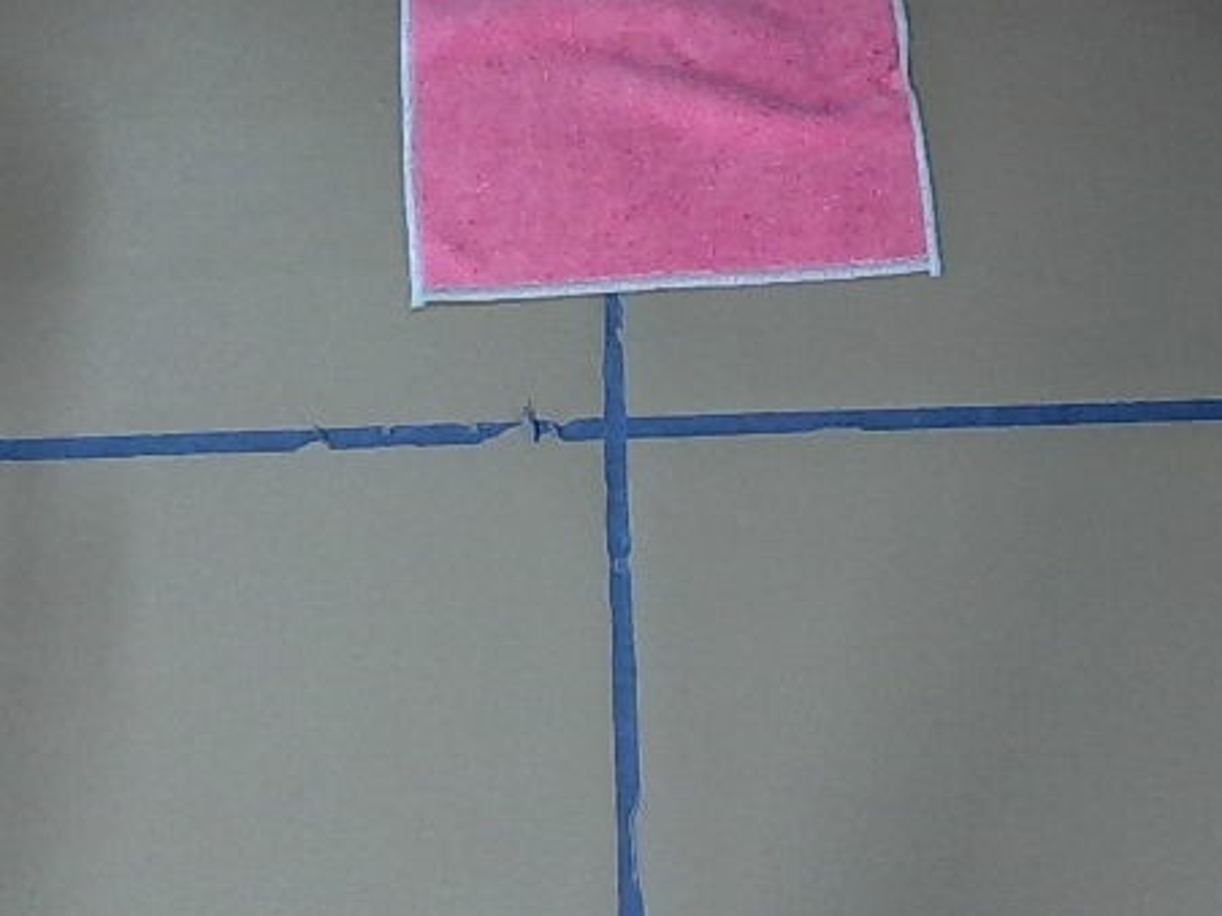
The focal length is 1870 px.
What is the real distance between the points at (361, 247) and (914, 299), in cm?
25.6
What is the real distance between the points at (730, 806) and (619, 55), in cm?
35.0
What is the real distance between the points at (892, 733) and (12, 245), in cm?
45.3
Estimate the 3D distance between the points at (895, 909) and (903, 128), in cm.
35.2
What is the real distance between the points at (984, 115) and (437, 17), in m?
0.27
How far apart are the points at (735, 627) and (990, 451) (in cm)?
13.9
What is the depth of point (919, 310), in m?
0.86
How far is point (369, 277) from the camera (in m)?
0.86
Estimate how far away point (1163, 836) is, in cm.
77.4
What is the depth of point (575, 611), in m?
0.80
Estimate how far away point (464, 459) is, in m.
0.83
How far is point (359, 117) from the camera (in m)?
0.89
